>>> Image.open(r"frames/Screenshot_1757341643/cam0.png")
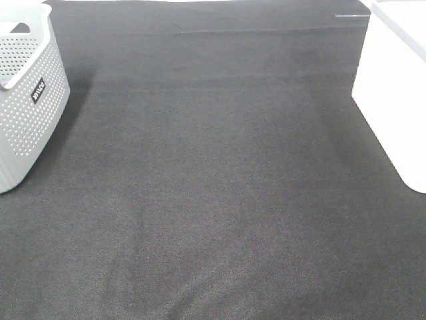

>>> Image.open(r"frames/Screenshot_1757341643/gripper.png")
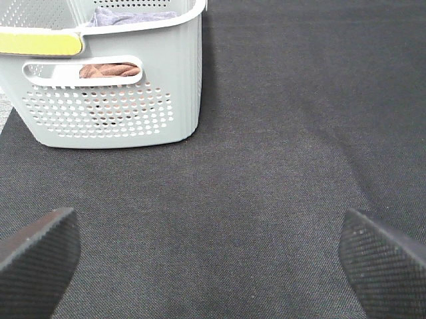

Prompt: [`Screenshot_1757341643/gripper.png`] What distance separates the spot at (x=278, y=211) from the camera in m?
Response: Approx. 0.360 meters.

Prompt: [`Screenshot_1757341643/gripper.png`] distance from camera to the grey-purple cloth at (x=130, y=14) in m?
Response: Approx. 0.559 meters.

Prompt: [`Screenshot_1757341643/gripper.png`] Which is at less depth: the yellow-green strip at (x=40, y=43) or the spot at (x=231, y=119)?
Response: The yellow-green strip at (x=40, y=43).

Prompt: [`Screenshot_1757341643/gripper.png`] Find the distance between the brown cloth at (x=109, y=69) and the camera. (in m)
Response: Approx. 0.385 meters.

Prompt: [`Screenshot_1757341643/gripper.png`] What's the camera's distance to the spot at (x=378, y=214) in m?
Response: Approx. 0.359 meters.

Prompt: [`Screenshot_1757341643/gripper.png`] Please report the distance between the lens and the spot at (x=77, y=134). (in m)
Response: Approx. 0.391 meters.

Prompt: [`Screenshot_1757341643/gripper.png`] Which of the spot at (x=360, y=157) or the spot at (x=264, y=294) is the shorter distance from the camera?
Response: The spot at (x=264, y=294).

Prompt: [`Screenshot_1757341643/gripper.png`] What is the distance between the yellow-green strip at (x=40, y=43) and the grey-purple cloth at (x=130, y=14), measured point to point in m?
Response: Approx. 0.309 meters.

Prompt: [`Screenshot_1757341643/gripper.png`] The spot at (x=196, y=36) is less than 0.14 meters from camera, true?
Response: Nope.

